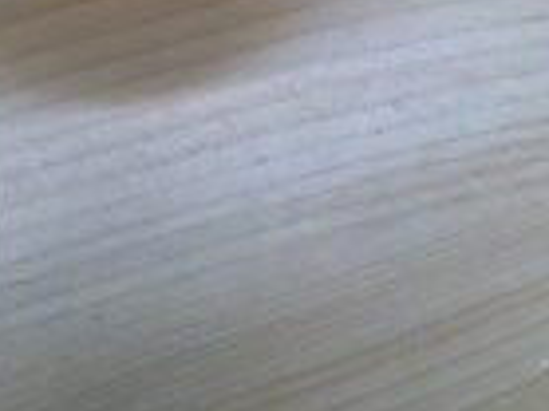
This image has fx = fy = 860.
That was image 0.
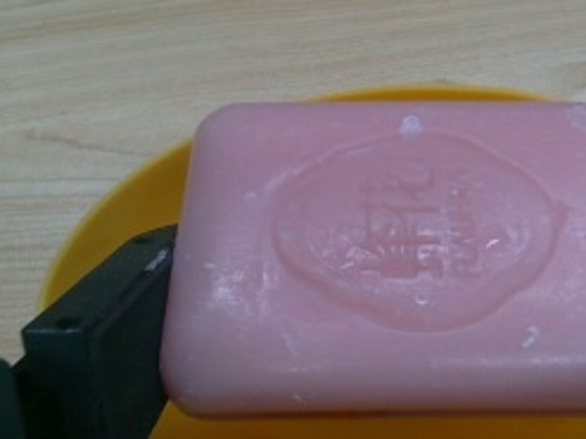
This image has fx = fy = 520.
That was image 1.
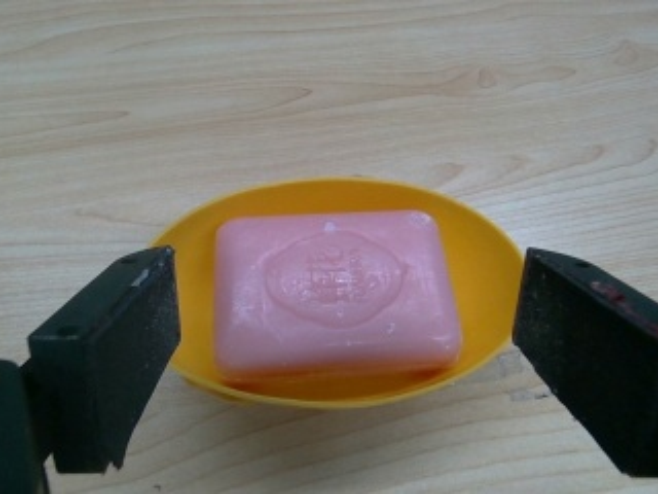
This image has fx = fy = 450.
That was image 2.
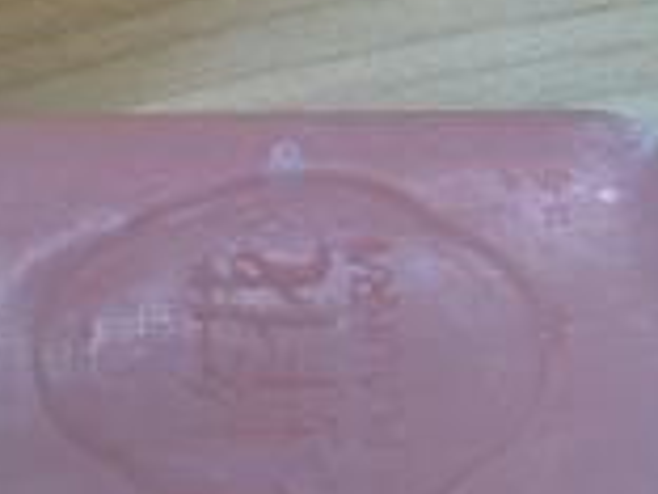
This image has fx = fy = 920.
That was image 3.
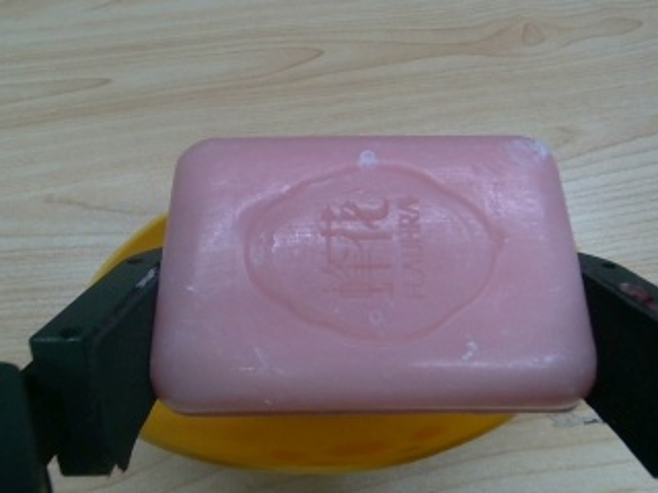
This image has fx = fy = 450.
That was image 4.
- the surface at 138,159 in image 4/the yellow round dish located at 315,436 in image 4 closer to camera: The yellow round dish located at 315,436 in image 4.
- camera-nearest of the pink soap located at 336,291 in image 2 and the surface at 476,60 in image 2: The pink soap located at 336,291 in image 2.
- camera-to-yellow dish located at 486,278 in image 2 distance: 15.6 centimetres.
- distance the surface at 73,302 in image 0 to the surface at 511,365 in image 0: 8.7 centimetres.
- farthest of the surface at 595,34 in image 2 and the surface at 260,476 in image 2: The surface at 595,34 in image 2.
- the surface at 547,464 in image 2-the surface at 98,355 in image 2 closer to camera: The surface at 98,355 in image 2.
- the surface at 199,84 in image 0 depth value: 18.6 centimetres.
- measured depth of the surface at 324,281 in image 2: 14.0 centimetres.
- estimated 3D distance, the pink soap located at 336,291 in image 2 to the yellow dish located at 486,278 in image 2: 5.5 centimetres.
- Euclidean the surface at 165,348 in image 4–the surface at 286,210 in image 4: 3.1 centimetres.
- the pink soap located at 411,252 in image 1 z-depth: 7.4 centimetres.
